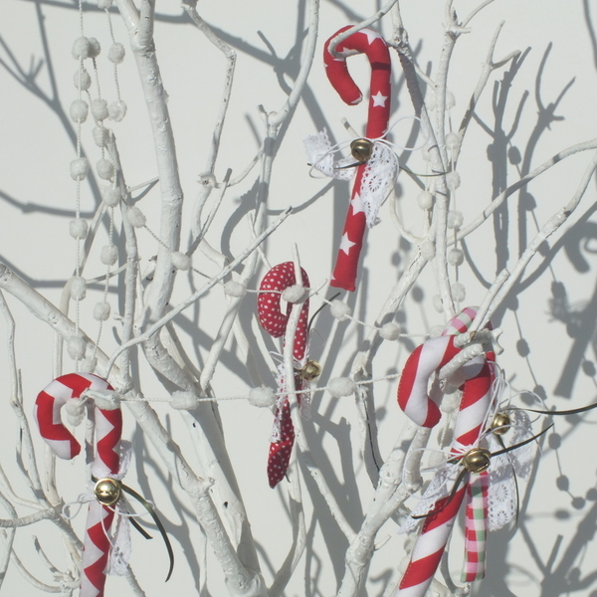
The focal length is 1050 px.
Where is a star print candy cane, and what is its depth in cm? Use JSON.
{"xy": [373, 132], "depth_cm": 67.9}
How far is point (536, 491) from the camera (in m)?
0.94
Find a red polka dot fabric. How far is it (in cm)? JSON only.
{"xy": [298, 353], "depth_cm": 73.5}
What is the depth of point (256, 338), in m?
0.95
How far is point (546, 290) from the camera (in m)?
0.90
